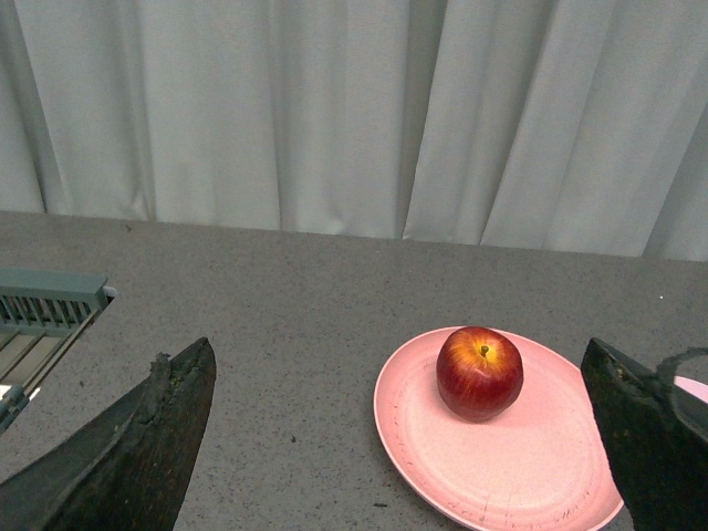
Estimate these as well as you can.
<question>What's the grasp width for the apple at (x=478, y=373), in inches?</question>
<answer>3.0</answer>
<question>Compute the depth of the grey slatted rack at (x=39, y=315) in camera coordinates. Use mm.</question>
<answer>576</answer>
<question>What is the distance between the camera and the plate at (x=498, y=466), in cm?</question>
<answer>37.8</answer>
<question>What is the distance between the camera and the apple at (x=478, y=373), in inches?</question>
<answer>15.0</answer>
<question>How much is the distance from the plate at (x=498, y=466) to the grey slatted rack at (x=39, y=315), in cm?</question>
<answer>58.4</answer>
